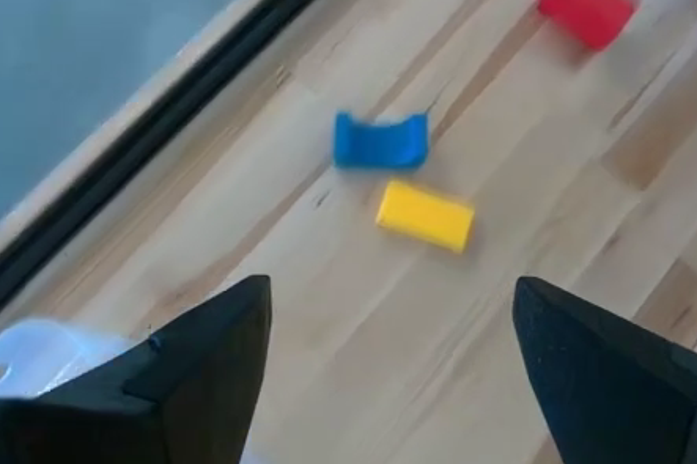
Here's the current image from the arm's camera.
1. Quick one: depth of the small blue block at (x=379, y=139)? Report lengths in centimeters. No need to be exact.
35 centimeters
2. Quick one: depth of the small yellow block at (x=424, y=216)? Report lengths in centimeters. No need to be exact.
34 centimeters
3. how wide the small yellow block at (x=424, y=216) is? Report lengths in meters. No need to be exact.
0.03 meters
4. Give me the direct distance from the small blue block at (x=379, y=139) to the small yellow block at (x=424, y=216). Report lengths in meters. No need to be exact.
0.06 meters
